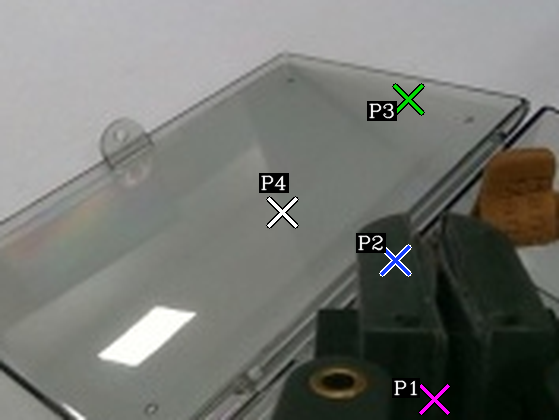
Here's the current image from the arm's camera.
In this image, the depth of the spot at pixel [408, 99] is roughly 12.1 inches.
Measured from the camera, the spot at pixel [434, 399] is 2.9 inches away.
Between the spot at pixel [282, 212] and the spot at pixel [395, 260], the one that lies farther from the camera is the spot at pixel [282, 212].
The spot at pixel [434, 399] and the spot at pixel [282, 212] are 7.3 inches apart.
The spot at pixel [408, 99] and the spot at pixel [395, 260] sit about 9.0 inches from each other.
